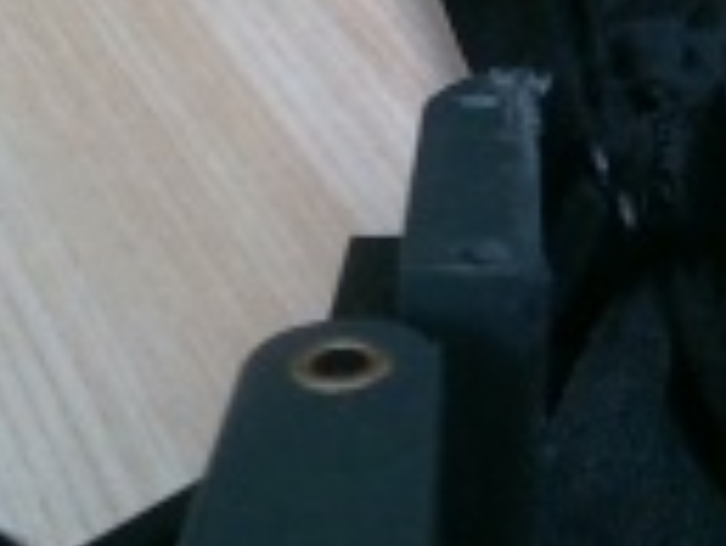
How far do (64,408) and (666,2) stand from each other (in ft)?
0.225

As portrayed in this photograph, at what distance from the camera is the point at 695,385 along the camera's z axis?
89 millimetres

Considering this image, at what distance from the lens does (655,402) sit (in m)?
0.089

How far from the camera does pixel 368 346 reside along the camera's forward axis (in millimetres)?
72

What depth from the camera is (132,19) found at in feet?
0.467

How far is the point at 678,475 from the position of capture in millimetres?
86

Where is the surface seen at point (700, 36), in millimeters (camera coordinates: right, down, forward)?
(28, -19, 96)

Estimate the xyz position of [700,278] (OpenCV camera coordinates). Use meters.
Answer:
(0.026, 0.000, 0.092)

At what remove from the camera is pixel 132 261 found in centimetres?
12.9

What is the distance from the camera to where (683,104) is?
0.095m

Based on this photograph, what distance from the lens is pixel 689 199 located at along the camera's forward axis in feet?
0.306

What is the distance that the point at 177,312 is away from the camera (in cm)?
12.5

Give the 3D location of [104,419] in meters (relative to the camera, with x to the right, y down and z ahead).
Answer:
(-0.024, 0.013, 0.123)
